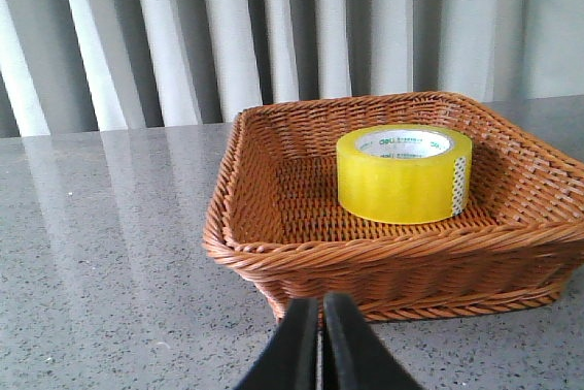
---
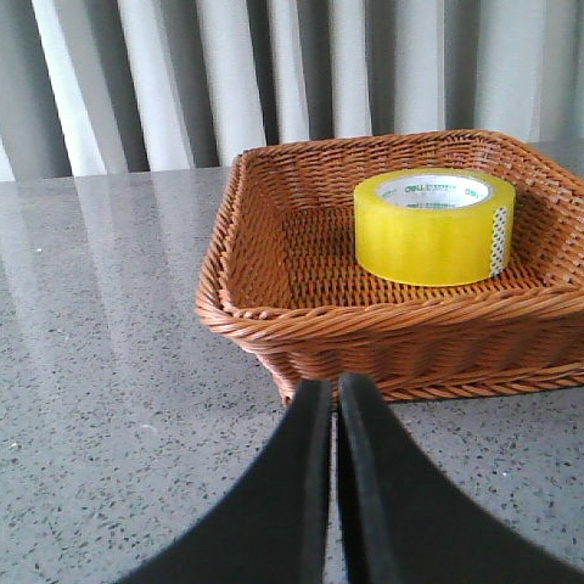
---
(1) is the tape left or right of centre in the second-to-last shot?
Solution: right
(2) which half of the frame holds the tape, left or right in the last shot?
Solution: right
